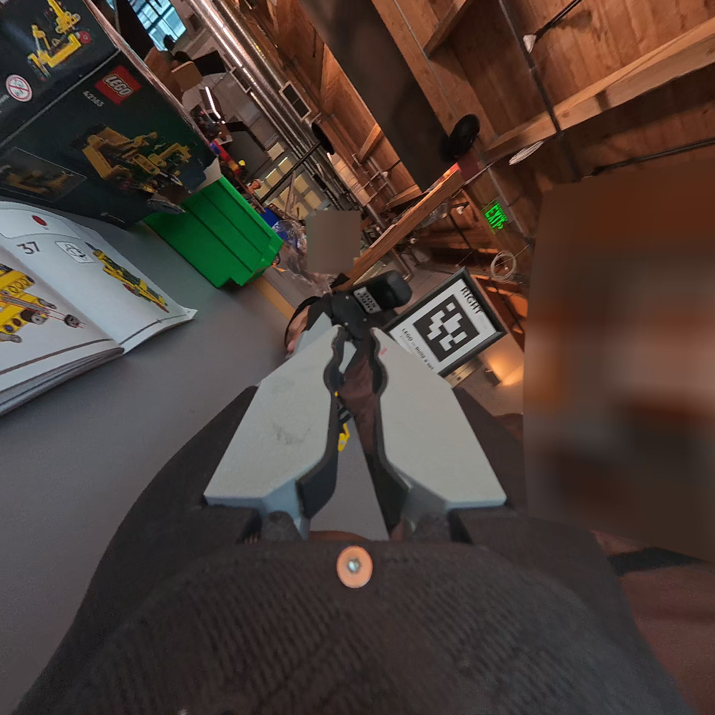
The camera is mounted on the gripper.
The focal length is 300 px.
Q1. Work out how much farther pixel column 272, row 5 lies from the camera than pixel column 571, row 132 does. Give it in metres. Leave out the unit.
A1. 1.71

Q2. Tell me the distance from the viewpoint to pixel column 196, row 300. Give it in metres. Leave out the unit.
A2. 0.32

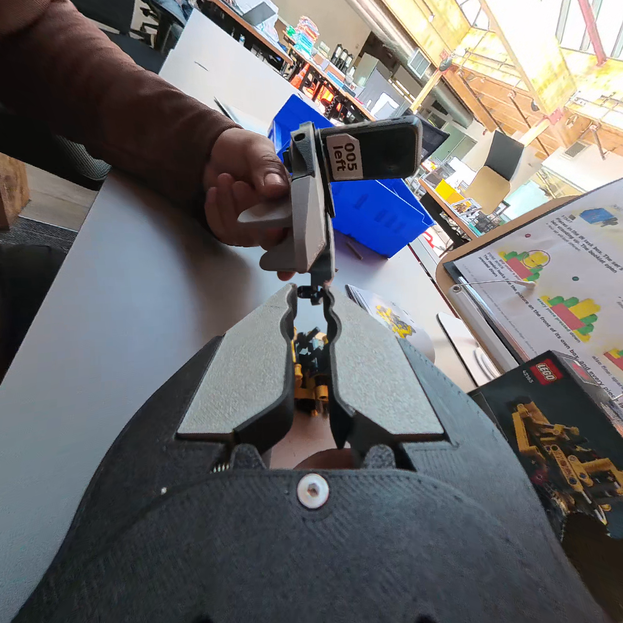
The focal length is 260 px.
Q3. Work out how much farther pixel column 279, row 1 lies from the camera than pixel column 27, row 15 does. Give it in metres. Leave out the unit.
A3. 4.75

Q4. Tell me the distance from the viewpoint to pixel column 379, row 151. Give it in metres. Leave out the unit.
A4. 0.23

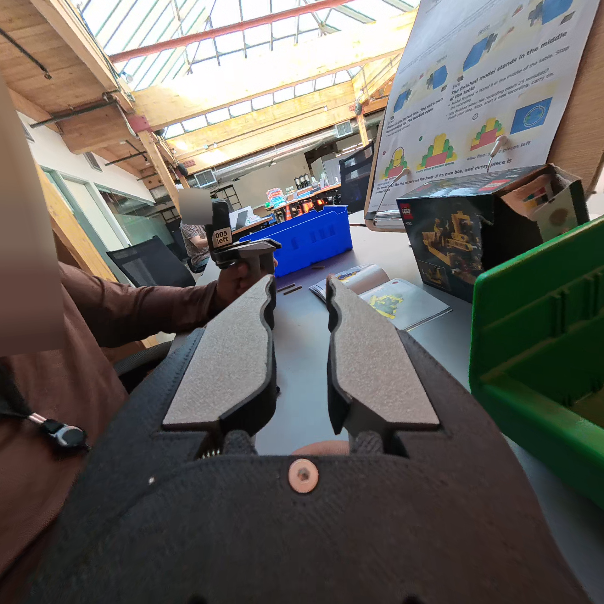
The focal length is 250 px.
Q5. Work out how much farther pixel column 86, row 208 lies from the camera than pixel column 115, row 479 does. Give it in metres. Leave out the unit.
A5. 4.06

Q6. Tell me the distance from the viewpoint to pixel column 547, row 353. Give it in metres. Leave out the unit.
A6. 0.14

